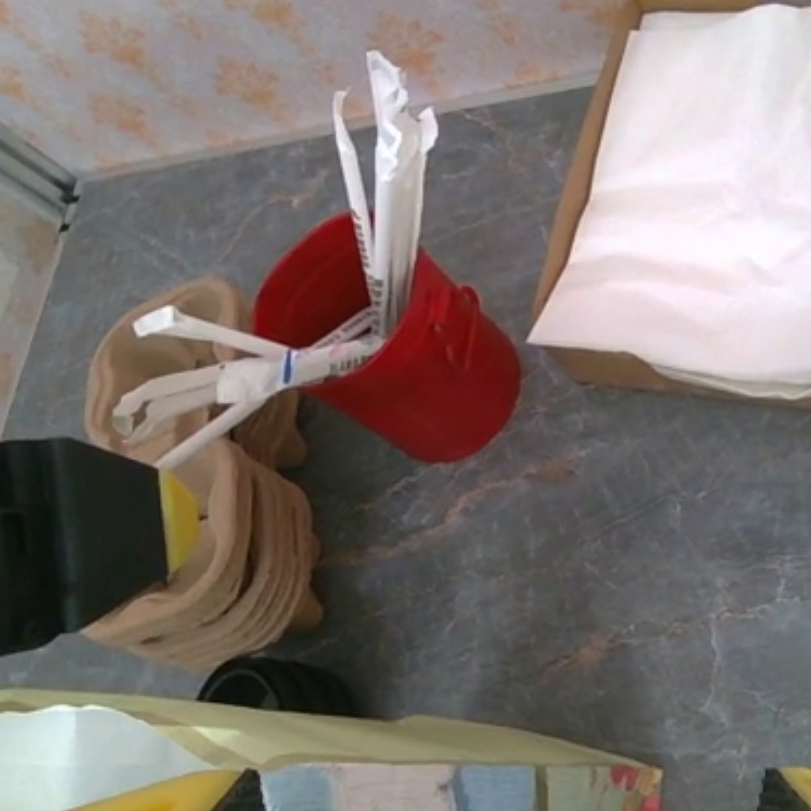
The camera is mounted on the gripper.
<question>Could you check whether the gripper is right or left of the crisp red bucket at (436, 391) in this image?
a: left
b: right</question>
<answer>b: right</answer>
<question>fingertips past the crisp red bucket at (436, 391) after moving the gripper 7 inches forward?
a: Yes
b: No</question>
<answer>b: No</answer>
